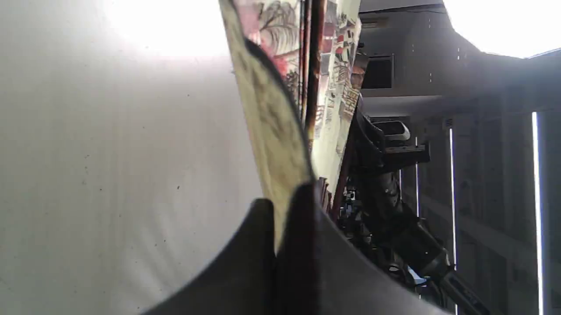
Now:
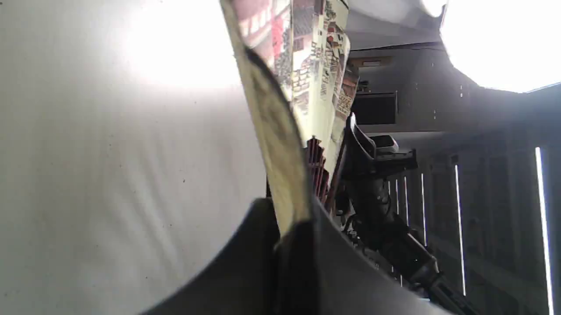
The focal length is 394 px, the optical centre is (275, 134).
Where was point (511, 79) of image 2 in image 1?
[513, 44]
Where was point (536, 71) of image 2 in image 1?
[539, 35]
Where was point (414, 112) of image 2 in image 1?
[410, 75]
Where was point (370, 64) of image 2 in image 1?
[366, 26]
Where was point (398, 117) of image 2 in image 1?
[394, 80]
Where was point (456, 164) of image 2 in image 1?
[450, 128]
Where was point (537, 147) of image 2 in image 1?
[534, 112]
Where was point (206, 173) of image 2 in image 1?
[202, 171]
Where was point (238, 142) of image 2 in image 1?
[235, 130]
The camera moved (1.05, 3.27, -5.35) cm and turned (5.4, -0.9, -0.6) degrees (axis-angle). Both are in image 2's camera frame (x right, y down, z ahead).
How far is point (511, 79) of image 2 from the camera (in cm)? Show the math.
Same point in image 1: (513, 44)
Lens distortion: small
Corrected for the turn = (513, 44) rotated by (-5.4, 0.9, 0.6) degrees = (518, 84)
Parallax in x = 518 − 511 = 7 px, too small to triangulate
Depth ≈ 228.7 cm
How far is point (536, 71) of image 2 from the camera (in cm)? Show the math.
Same point in image 1: (539, 35)
Lens distortion: small
Corrected for the turn = (539, 35) rotated by (-5.4, 0.9, 0.6) degrees = (544, 76)
Parallax in x = 544 − 536 = 8 px, too small to triangulate
Depth ≈ 216.4 cm
